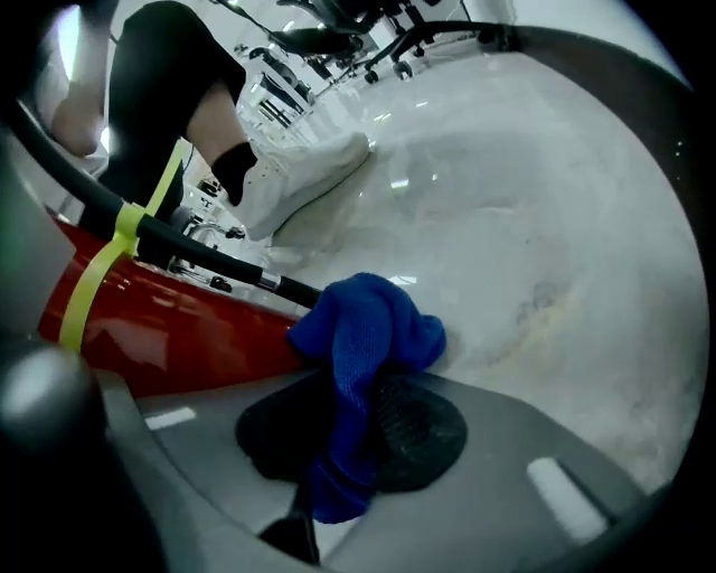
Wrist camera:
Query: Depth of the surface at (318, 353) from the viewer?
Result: Approximately 9.6 centimeters.
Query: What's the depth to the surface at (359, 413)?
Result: 7.8 centimeters or so.
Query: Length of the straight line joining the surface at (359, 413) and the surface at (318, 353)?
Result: About 4.2 centimeters apart.
